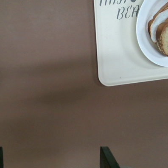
Determine whether the plate @ (145, 43) is positioned to the right of the gripper in the frame. Write 1 for yes and 0 for no.
1
Tell me how the hand must move, in its own frame, to be at the tray @ (116, 56).
0.164 m right, 0.124 m up, 0.312 m forward.
Looking down the gripper's axis, how far ahead of the tips is the plate @ (145, 43)?
0.296 m.
which way in the cam pic up or down so the jaws face the plate @ (145, 43)
Up.
